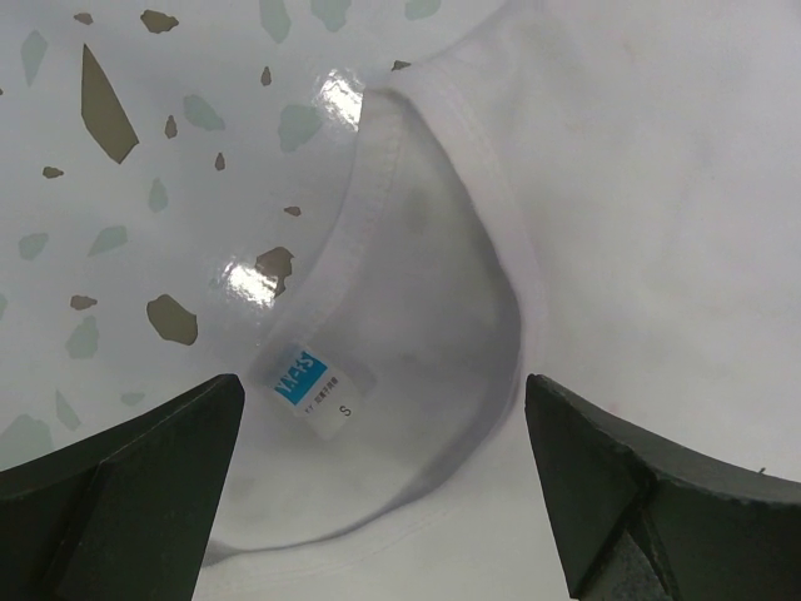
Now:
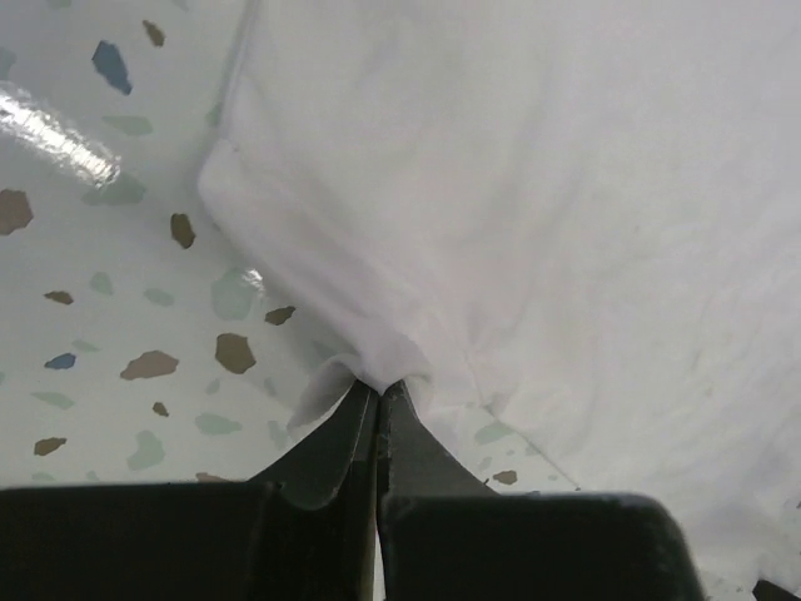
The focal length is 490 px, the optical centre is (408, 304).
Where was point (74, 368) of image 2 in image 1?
out of view
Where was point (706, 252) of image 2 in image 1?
out of view
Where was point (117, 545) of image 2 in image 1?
on the gripper
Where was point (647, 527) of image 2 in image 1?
on the gripper
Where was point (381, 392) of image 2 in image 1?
on the gripper
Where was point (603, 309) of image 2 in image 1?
out of view
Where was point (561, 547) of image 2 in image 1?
on the gripper
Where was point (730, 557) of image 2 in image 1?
out of view
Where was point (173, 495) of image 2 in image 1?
on the gripper
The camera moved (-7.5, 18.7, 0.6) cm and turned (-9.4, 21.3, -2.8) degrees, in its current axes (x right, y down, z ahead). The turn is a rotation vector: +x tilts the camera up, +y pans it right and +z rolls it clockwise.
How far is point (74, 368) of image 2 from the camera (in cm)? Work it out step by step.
Match in image 1: out of view, so can't triangulate
Estimated depth ≈ 19.5 cm
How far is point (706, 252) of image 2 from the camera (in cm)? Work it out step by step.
Match in image 1: out of view, so can't triangulate
Estimated depth ≈ 28.3 cm
